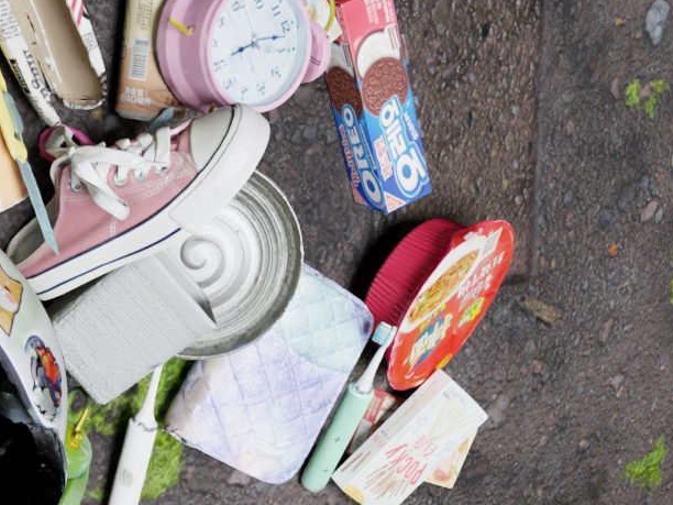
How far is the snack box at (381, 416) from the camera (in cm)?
108.3
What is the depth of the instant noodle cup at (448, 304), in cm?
98.2
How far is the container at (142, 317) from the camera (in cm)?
80.8
